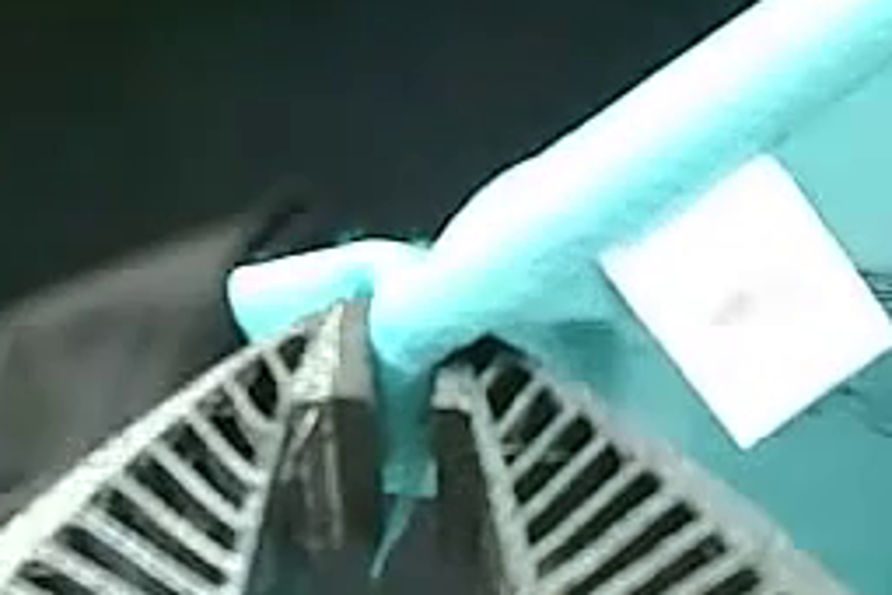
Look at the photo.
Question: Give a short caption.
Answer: A ribbed two-finger gripper pinches the edge of a turquoise item.

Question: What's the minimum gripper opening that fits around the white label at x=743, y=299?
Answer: Something like 0.6 inches.

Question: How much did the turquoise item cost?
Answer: Can't tell from the photo.

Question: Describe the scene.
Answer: Two pale, ribbed gripper fingers reach in from the bottom of the view and meet around part of a bright turquoise, soft-looking item. A white square patch sits on the turquoise surface to the right. The background at the top is very dark, with a blurry greyish shape on the left.

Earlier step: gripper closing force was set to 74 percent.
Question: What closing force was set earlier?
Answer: 74 percent

